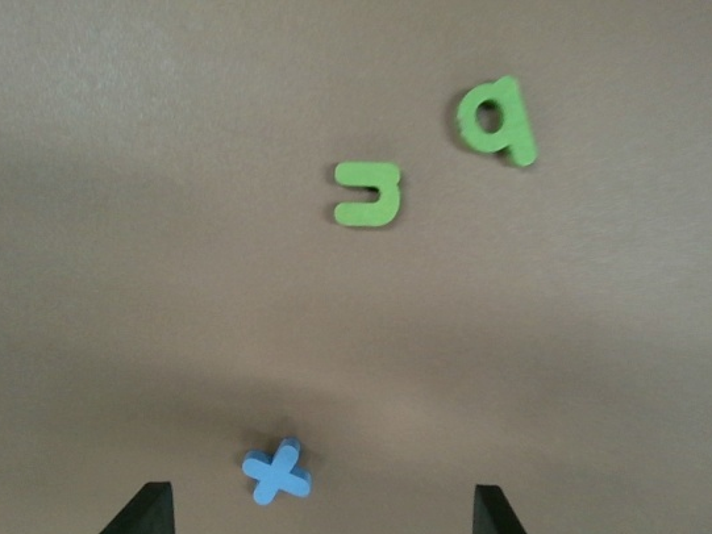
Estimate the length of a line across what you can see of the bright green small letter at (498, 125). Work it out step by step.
Actual size: about 2.4 cm
Endpoints: (462, 136), (527, 118)
Size in the image = sqrt((527 - 462)^2 + (136 - 118)^2) = 67 px
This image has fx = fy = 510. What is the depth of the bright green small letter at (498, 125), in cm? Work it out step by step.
Depth = focal length * actual size / size in the image = 510 * 2.4 / 67 = 18.3 cm
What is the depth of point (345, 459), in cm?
21.8
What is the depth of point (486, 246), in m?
0.200
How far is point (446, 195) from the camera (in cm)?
19.5
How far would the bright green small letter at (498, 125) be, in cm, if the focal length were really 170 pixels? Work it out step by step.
Depth = focal length * actual size / size in the image = 170 * 2.4 / 67 = 6.1 cm
